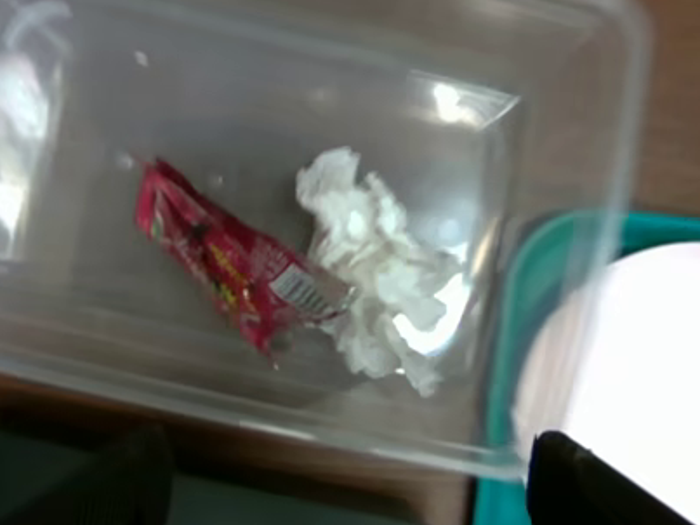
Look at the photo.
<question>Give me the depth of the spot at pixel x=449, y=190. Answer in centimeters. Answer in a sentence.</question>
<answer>I'd estimate 30.4 centimeters.</answer>
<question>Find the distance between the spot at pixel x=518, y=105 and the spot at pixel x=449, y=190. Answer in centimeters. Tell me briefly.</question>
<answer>Straight line: 6.0 centimeters.</answer>
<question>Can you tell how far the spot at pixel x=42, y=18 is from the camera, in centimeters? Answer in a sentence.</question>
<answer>The camera is 29.9 centimeters from the spot at pixel x=42, y=18.</answer>
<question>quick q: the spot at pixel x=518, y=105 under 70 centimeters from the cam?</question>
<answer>yes</answer>
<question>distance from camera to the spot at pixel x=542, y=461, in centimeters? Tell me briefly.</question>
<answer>8.9 centimeters from the camera.</answer>
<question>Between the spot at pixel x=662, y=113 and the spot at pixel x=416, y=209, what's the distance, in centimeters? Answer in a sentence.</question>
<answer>I'd say 14.7 centimeters.</answer>
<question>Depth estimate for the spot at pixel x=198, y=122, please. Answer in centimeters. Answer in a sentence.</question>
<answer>I'd estimate 30.1 centimeters.</answer>
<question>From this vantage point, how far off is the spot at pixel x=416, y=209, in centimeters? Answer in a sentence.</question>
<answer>It's about 30.3 centimeters away.</answer>
